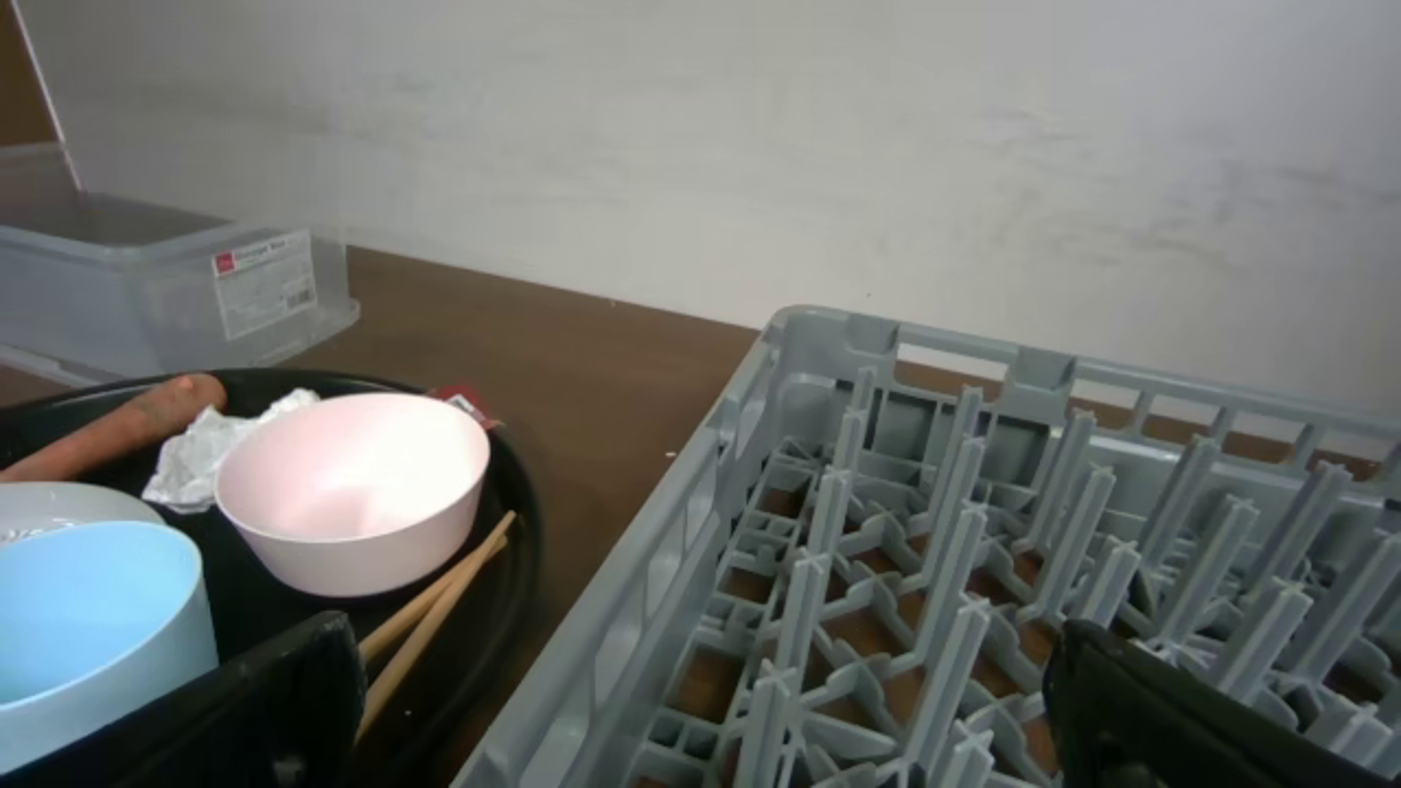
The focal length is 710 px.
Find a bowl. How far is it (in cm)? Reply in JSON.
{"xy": [346, 489], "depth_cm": 37.8}
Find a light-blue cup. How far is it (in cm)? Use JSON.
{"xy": [103, 605], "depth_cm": 24.0}
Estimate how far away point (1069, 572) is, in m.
0.329
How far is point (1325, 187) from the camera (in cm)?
47.5
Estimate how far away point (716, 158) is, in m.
0.605
